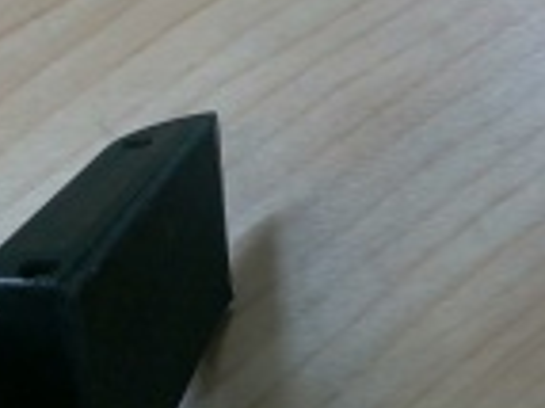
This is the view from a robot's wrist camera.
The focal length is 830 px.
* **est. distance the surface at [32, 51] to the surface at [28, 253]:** 0.067 m
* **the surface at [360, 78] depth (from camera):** 0.118 m
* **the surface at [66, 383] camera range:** 0.069 m
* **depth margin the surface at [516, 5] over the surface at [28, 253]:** 0.047 m
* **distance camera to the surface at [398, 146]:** 0.113 m
